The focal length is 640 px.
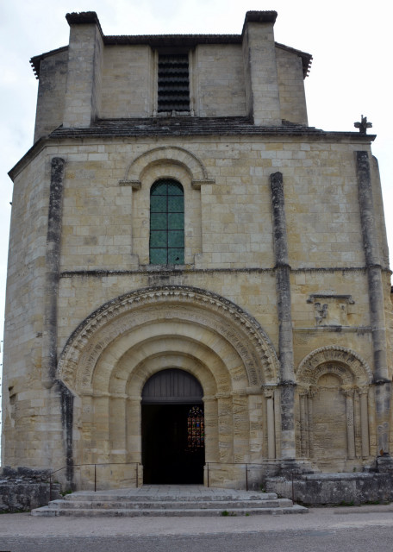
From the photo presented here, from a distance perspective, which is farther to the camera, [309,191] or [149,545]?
[309,191]

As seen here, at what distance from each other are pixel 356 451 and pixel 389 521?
3614 millimetres

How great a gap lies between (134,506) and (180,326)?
14.2 ft

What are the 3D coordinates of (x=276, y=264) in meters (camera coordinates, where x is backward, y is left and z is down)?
(-14.75, -1.85, -0.27)

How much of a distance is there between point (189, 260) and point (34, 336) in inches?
156

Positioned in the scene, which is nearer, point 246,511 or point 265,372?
point 246,511

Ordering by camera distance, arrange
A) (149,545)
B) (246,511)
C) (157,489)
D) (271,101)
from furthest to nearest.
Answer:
(271,101) > (157,489) > (246,511) > (149,545)

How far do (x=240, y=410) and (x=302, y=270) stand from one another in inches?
140

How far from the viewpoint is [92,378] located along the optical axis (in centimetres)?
1438

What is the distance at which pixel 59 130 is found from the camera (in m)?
16.2

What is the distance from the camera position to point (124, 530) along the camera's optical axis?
1001 cm

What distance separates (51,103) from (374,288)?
1054cm

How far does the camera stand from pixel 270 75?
1706cm

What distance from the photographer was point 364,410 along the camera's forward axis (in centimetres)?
1424

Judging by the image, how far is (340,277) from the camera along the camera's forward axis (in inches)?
588

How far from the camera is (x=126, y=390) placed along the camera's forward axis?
48.3 feet

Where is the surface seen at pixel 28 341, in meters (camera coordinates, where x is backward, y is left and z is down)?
(-14.65, 3.88, 1.52)

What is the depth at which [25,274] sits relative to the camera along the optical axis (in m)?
15.4

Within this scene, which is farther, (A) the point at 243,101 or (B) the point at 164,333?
(A) the point at 243,101

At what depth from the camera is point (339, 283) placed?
1489cm

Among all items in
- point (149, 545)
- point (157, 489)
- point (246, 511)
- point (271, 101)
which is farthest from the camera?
point (271, 101)

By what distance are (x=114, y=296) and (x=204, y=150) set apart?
4333 millimetres

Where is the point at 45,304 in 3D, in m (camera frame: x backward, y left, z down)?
(-14.49, 3.45, 0.66)
